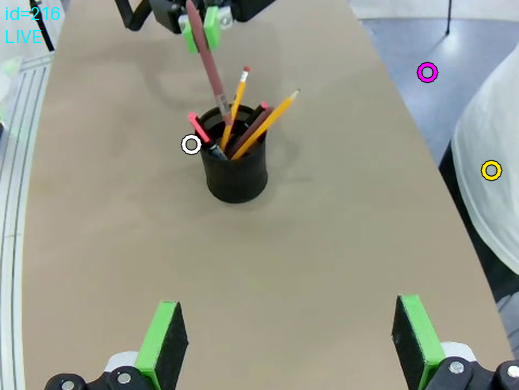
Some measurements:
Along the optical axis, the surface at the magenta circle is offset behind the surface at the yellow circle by 1418 mm.
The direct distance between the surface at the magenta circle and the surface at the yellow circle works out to 1649 mm.
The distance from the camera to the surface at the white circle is 561 mm.
